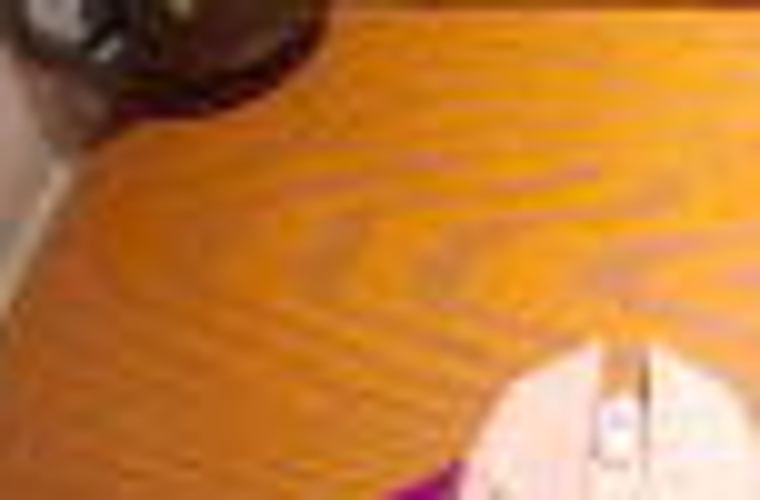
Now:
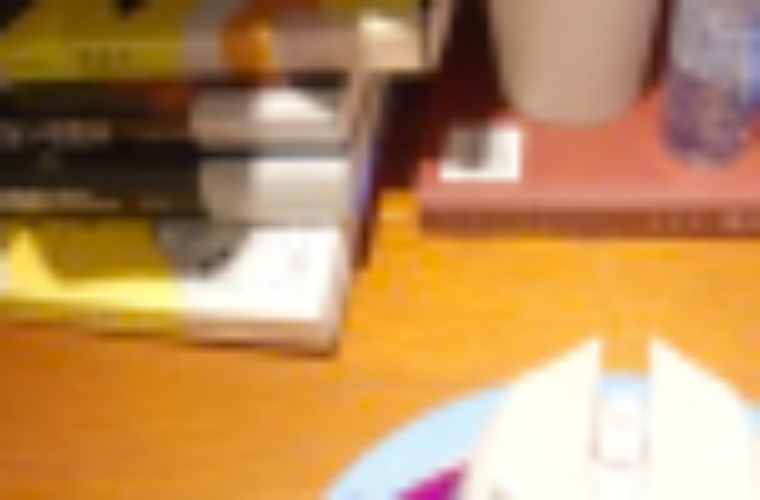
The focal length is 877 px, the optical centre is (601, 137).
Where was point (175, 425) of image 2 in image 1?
[705, 69]
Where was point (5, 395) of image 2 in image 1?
[466, 67]
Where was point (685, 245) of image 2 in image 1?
out of view
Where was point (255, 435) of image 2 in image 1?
out of view
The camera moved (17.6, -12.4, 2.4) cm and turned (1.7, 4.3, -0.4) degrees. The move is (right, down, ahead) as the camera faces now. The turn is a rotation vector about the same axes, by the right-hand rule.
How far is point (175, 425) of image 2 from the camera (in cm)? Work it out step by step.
Match in image 1: (705, 69)
Lens distortion: too large to triangulate
Estimated depth: about 29.1 cm
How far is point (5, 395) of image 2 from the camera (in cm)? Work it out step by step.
Match in image 1: (466, 67)
Lens distortion: too large to triangulate
Estimated depth: about 29.0 cm
